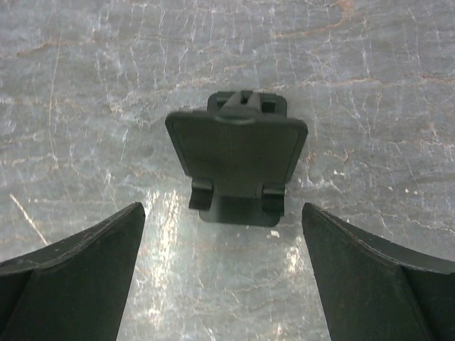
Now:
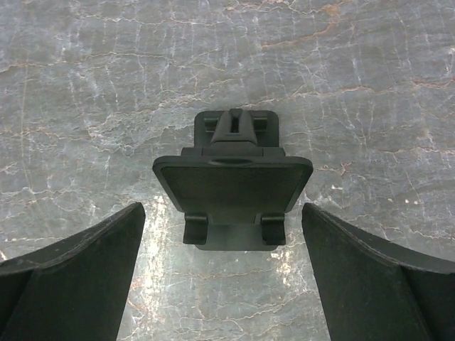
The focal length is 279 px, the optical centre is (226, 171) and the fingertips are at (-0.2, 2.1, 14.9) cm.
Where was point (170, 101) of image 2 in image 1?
[187, 82]
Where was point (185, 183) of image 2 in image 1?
[192, 141]
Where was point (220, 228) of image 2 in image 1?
[224, 200]
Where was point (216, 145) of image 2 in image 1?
[224, 109]
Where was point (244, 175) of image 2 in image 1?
[246, 135]
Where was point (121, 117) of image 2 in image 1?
[141, 95]
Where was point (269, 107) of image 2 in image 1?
[279, 93]
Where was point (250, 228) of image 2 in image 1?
[252, 201]
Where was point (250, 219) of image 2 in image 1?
[252, 190]
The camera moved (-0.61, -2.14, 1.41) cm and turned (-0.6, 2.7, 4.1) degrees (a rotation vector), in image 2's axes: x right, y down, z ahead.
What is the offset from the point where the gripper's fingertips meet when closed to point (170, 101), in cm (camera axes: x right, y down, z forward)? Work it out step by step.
Same point in image 1: (187, 82)
Lens distortion: small
Corrected for the turn = (187, 82) rotated by (0.6, -2.7, -4.1) degrees = (167, 82)
Disparity in y = 82 − 101 = -19 px
Pixels from centre = 82 − 171 = -89 px
Depth = (focal length × move down − pixels from centre × move ahead) ÷ disparity = (279 × (-2.14) − (-89) × 1.41) ÷ (-19) = (-597.06 − (-125.49)) ÷ (-19) = -471.57 ÷ (-19) = 24.8 cm
Right of the camera = (x − centre x) × depth ÷ focal length = (170 − 226) × 24.8 ÷ 279 = -5.0 cm
Down from the camera = (y − centre y) × depth ÷ focal length = (101 − 171) × 24.8 ÷ 279 = -6.2 cm
From the fingertips = (right, down, depth) − fingertips = (-5.0, -6.2, 24.8) − (-0.2, 2.1, 14.9) = (-4.8, -8.3, 9.9) cm
Between the fingers? no
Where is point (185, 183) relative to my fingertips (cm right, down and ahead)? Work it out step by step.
Same point in image 1: (192, 141)
Lens distortion: small
Corrected for the turn = (192, 141) rotated by (0.6, -2.7, -4.1) degrees = (176, 141)
Disparity in y = 141 − 183 = -42 px
Pixels from centre = 141 − 171 = -30 px
Depth = (focal length × move down − pixels from centre × move ahead) ÷ disparity = (279 × (-2.14) − (-30) × 1.41) ÷ (-42) = (-597.06 − (-42.3)) ÷ (-42) = -554.76 ÷ (-42) = 13.2 cm
Right of the camera = (x − centre x) × depth ÷ focal length = (185 − 226) × 13.2 ÷ 279 = -1.9 cm
Down from the camera = (y − centre y) × depth ÷ focal length = (183 − 171) × 13.2 ÷ 279 = 0.6 cm
From the fingertips = (right, down, depth) − fingertips = (-1.9, 0.6, 13.2) − (-0.2, 2.1, 14.9) = (-1.7, -1.5, -1.7) cm
Between the fingers? no
